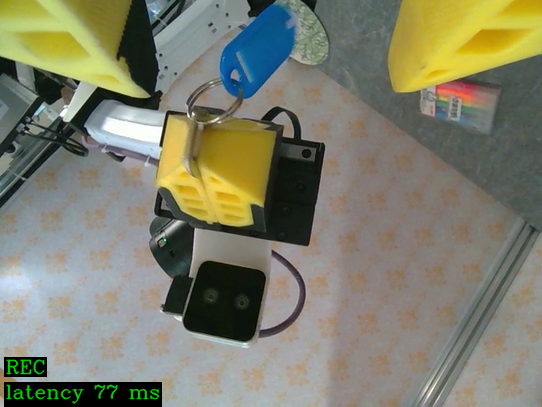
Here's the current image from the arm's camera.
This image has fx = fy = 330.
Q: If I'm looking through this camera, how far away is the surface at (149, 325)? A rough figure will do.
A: about 28 inches
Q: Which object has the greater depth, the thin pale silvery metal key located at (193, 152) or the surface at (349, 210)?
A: the surface at (349, 210)
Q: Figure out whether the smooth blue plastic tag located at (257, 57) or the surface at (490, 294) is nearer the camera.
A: the smooth blue plastic tag located at (257, 57)
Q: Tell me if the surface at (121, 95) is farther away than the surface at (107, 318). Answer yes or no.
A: no
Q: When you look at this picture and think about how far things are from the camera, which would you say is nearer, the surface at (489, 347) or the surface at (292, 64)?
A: the surface at (489, 347)
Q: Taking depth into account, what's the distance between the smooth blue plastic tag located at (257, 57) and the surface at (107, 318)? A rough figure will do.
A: about 30 inches
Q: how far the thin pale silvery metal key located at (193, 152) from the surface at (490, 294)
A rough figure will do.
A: about 34 inches
